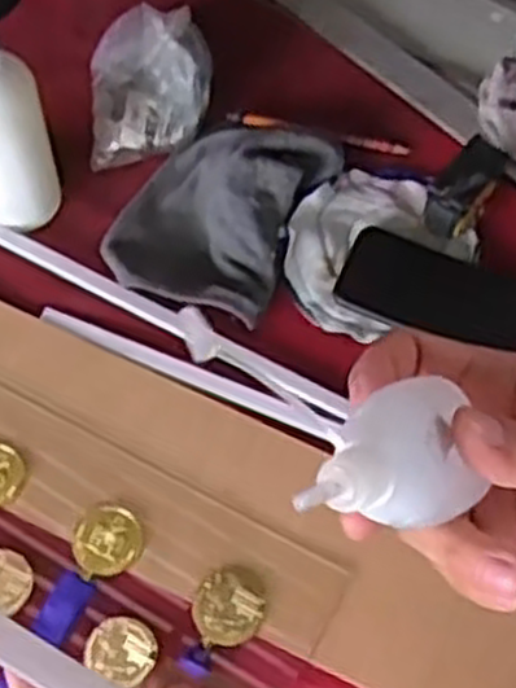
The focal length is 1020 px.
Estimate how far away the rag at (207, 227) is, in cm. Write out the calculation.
Endpoints: (267, 129), (171, 301)
True size ≈ 15.9 cm
Apparent size = √((267 − 171)² + (301 − 129)²) = 197 px
Distance = focal length × true size ÷ apparent size = 1020 × 15.9 ÷ 197 = 82.3 cm
